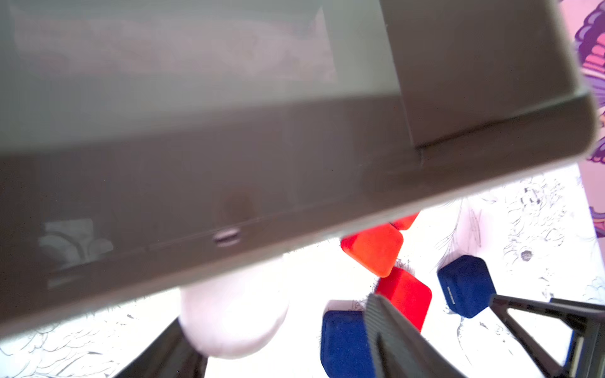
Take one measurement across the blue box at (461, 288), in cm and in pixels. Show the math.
Physical size ≈ 5.6 cm
Opposite edges: (444, 294), (490, 278)
Size in the image = √((490 − 444)² + (294 − 278)²) = 49 px
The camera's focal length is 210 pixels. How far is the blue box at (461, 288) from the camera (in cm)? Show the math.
Distance = focal length × physical size / size in the image = 210 × 5.6 / 49 = 24.0 cm
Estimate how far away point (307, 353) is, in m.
0.223
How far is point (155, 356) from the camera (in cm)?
6.0
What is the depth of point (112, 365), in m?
0.184
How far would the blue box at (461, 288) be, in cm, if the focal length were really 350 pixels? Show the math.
Distance = focal length × physical size / size in the image = 350 × 5.6 / 49 = 40.0 cm
